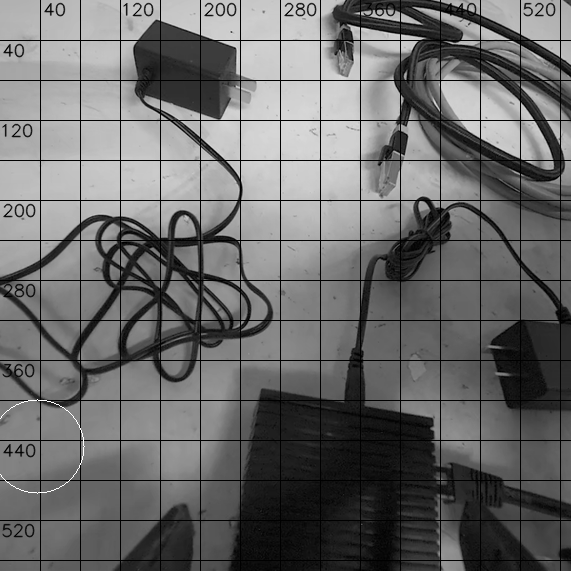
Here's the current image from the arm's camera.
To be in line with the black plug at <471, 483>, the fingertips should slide 5.7 cm right.
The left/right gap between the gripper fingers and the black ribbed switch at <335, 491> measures 0.5 cm right.
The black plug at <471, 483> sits 13.5 cm from the camera.
